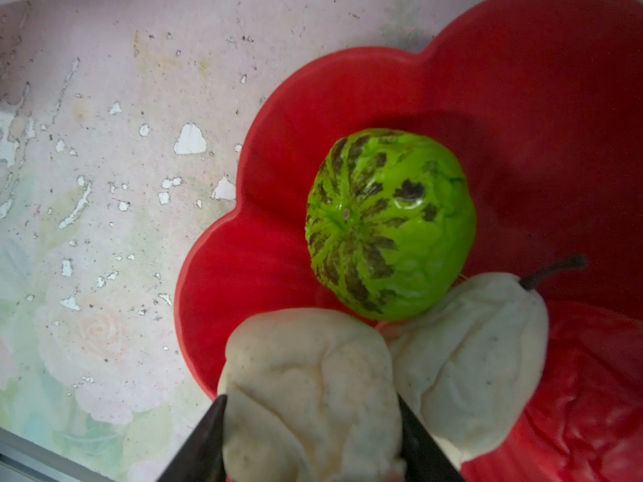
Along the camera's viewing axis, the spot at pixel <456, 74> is 11.2 cm out.
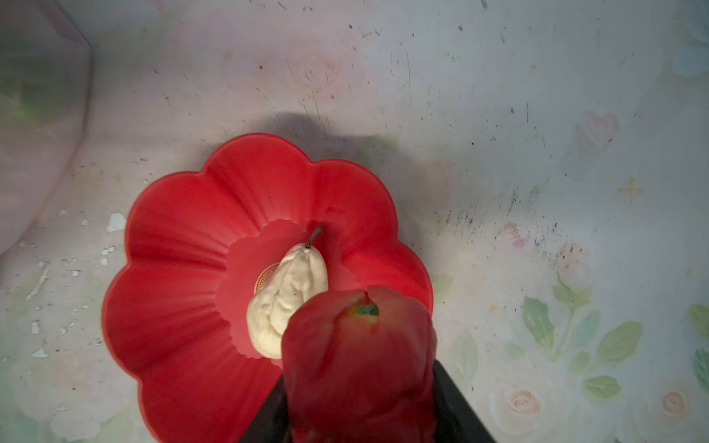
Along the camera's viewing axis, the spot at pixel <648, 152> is 24.9 cm out.
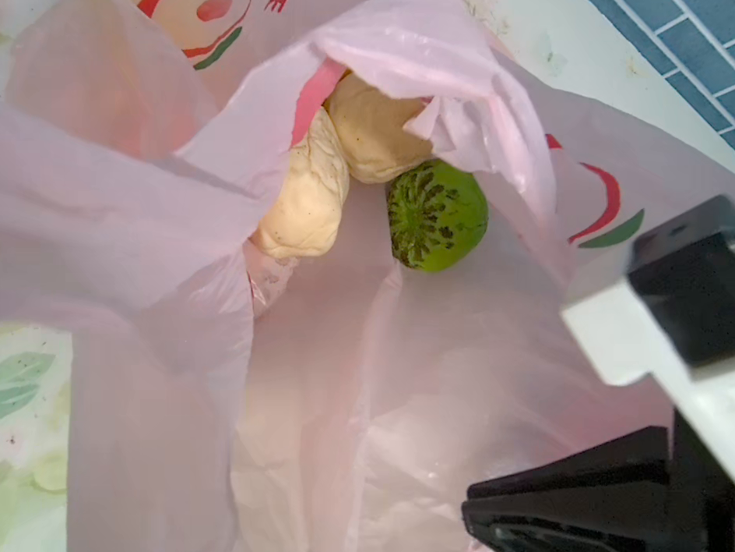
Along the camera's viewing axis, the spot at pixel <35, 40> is 27.1 cm out.
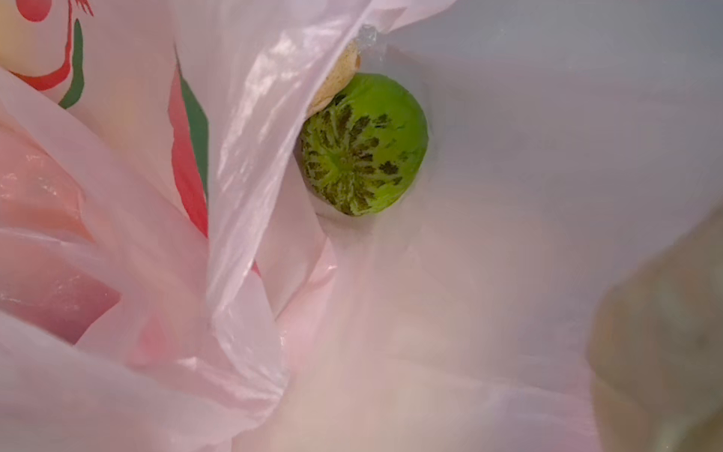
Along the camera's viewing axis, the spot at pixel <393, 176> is 26.6 cm out.
